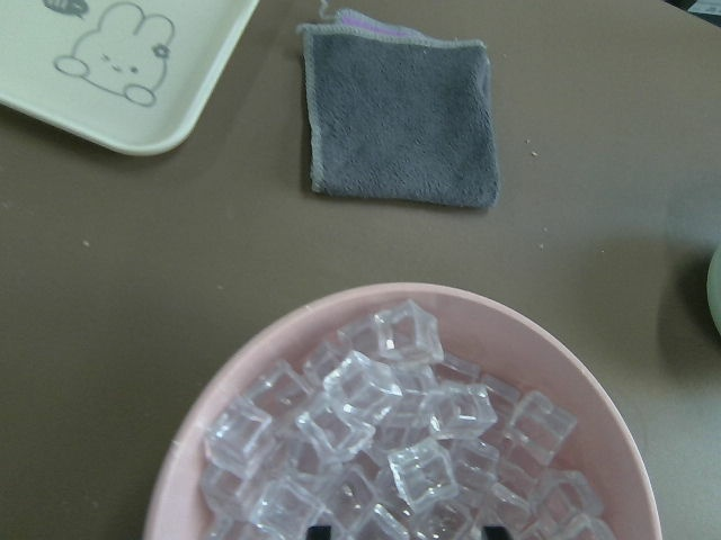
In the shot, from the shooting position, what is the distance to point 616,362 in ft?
1.114

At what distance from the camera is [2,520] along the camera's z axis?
9.62 inches

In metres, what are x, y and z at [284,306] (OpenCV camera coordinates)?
(-0.045, 0.022, 0.301)

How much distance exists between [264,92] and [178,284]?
0.442 ft

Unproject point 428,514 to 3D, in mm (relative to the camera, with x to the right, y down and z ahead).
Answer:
(30, 112, 237)

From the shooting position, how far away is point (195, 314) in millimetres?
289

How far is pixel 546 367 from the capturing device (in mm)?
232

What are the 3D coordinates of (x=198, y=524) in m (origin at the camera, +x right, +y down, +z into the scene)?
(-0.066, 0.105, 0.212)

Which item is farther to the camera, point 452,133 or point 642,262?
point 642,262

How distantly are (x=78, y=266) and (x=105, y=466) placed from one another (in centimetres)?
10.6

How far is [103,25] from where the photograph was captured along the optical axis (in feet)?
1.048

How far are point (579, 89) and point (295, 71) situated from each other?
215 millimetres

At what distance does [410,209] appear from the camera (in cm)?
33.6

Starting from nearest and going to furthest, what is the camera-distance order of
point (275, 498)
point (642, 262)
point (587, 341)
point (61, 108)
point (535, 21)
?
point (275, 498) < point (61, 108) < point (587, 341) < point (642, 262) < point (535, 21)

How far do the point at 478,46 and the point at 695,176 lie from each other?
0.643 feet

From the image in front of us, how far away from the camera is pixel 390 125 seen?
337 mm

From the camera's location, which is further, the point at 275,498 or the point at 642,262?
the point at 642,262

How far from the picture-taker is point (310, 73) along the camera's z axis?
33.6cm

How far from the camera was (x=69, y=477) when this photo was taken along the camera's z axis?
255mm

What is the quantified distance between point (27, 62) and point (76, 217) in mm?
101

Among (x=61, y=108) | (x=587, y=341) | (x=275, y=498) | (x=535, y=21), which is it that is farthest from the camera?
(x=535, y=21)

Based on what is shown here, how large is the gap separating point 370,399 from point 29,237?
20.6 cm

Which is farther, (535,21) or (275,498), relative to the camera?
(535,21)
